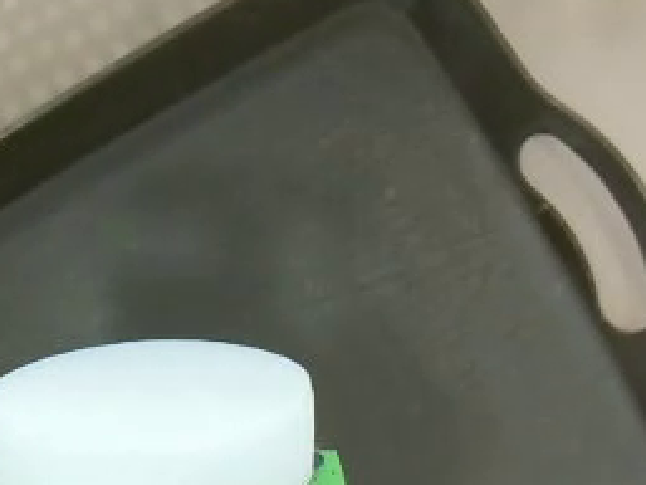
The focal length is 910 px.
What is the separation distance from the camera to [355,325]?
0.342 m

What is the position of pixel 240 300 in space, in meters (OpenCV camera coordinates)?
(-0.031, 0.021, 0.338)

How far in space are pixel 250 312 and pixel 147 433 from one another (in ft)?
0.746

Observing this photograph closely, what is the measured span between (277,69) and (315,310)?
94mm

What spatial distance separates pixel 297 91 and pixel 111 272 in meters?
0.100

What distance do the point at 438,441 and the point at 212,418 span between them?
0.780 feet

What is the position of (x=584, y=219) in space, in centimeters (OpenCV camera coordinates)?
(10.5, -1.0, 35.5)

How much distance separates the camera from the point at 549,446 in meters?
0.345

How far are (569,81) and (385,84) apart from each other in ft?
0.260

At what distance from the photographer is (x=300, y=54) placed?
1.159ft

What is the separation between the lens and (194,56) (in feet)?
1.100

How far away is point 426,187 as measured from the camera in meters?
0.352

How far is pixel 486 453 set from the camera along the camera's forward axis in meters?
0.342

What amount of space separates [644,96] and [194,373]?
0.975ft

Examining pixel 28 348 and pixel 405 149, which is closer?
pixel 28 348

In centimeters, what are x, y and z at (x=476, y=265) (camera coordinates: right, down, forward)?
(6.0, 0.8, 35.0)

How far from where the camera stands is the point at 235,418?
11.6 centimetres

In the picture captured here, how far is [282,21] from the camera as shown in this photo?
0.345m

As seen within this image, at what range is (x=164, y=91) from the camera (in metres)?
0.338
